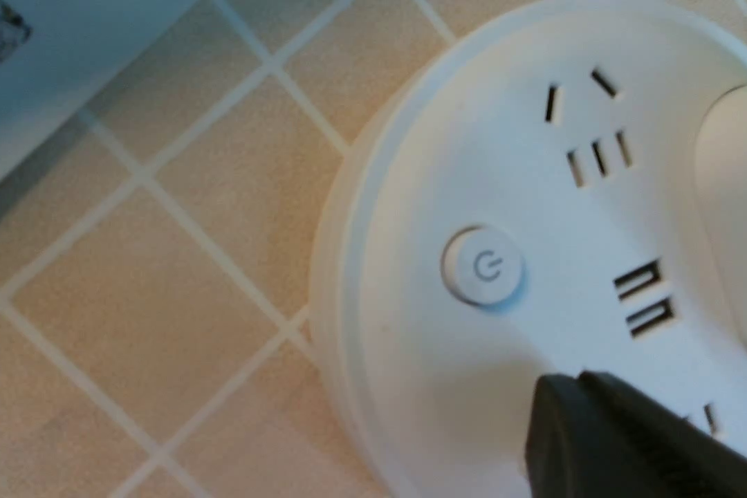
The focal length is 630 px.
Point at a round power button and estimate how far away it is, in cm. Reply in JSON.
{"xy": [482, 270], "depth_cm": 12.2}
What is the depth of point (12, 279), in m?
0.129
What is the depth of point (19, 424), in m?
0.129
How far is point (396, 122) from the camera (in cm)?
12.4
